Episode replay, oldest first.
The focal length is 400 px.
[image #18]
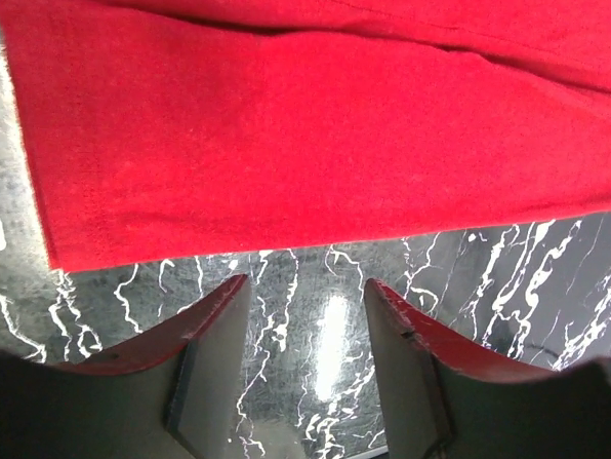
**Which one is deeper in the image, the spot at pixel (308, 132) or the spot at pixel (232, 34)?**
spot at pixel (308, 132)

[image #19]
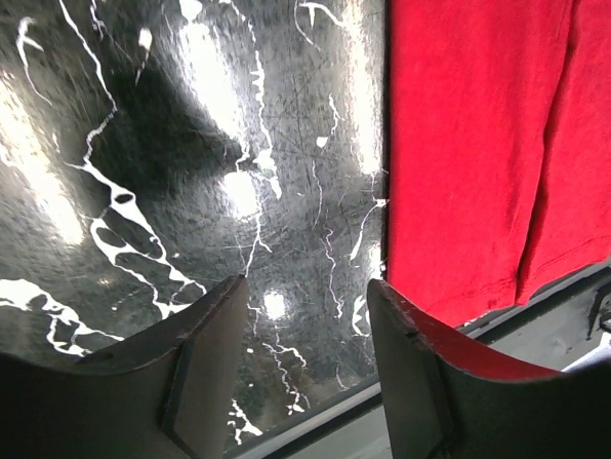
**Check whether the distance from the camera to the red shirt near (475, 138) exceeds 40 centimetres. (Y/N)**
N.

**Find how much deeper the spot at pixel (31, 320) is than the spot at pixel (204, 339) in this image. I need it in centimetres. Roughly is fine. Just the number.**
9

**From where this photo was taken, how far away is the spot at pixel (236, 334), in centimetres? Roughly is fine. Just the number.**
12

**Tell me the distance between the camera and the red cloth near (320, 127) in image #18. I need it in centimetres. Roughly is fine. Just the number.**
22

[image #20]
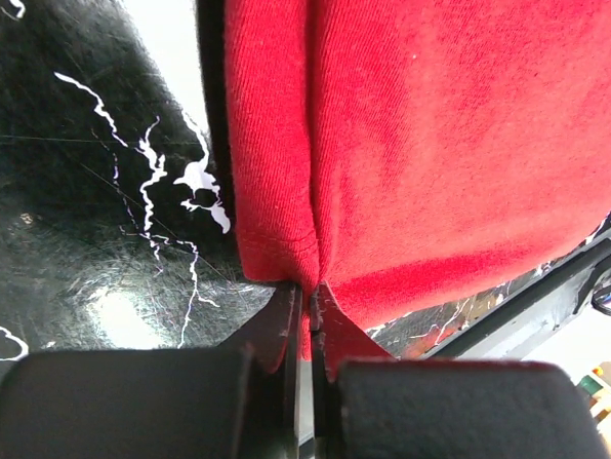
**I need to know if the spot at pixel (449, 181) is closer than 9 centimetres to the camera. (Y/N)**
N.

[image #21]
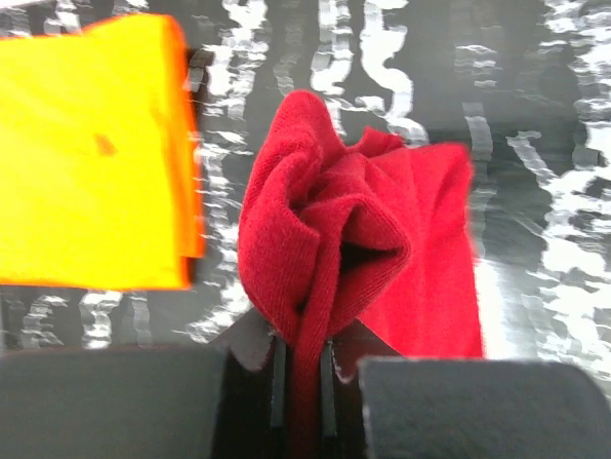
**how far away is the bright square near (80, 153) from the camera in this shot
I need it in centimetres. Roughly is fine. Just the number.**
32

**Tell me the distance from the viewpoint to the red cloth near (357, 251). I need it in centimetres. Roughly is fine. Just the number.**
10

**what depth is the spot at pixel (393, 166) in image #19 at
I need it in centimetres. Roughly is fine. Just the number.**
23

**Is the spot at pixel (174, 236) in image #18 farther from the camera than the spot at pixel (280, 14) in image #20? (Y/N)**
Y.

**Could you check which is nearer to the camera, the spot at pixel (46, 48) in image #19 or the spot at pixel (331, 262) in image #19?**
spot at pixel (46, 48) in image #19

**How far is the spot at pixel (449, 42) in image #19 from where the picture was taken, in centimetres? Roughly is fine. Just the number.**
21

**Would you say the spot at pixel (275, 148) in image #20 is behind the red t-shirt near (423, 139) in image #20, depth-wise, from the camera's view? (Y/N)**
N.

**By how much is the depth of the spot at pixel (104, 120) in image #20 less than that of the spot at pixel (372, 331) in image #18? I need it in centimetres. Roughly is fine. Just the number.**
5

